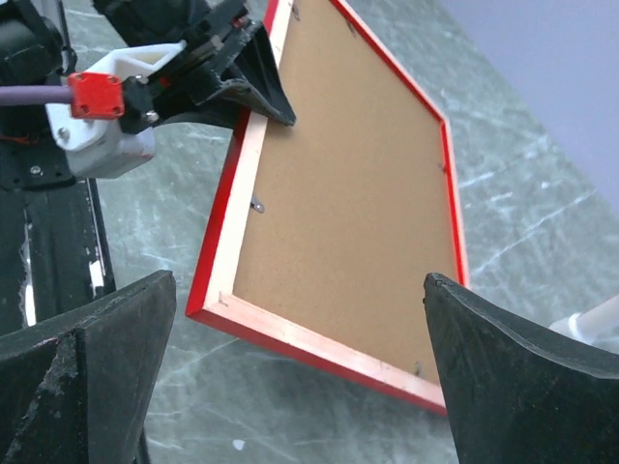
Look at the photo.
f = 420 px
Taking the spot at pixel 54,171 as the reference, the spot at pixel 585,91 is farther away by 18 centimetres.
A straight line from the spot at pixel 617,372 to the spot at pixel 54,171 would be 53 centimetres long.
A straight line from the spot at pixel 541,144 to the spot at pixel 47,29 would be 70 centimetres long.
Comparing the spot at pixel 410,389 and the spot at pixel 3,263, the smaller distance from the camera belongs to the spot at pixel 410,389.
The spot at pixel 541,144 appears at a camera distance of 69 centimetres.
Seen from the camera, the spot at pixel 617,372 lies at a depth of 6 centimetres.
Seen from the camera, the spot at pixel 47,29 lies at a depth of 40 centimetres.
